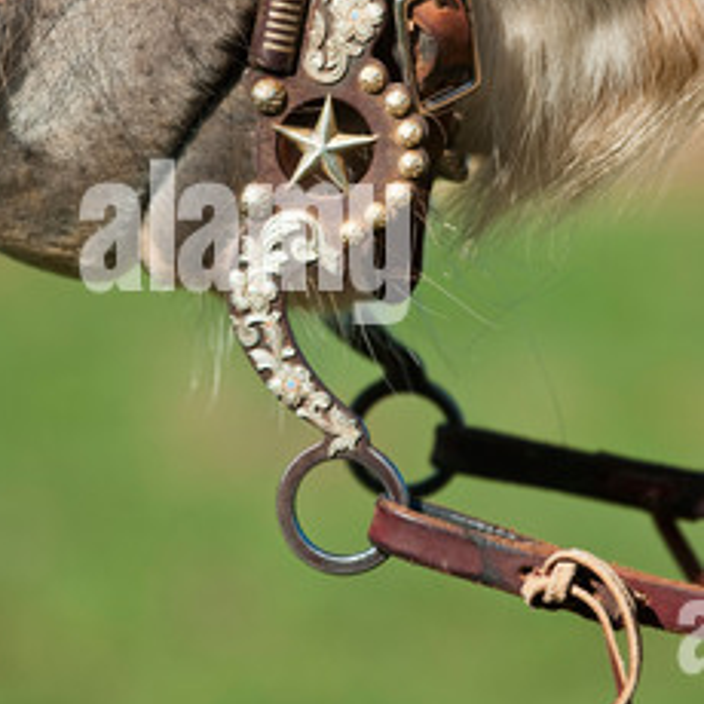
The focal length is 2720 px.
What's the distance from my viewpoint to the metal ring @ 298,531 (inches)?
Around 26.7 in
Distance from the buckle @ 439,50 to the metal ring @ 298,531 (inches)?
Around 4.9 in
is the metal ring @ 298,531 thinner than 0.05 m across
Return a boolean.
True
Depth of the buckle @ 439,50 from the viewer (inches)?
Around 25.7 in
